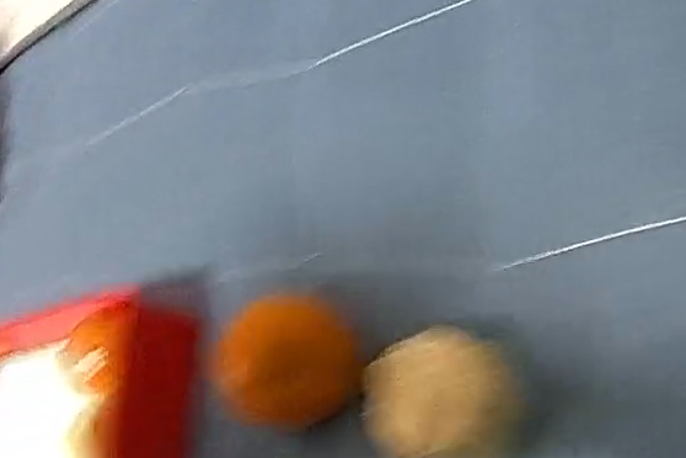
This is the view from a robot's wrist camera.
Q: What would you say the width of the orange at pixel (285,355) is? [centimetres]
A: Best guess: 3.8 centimetres.
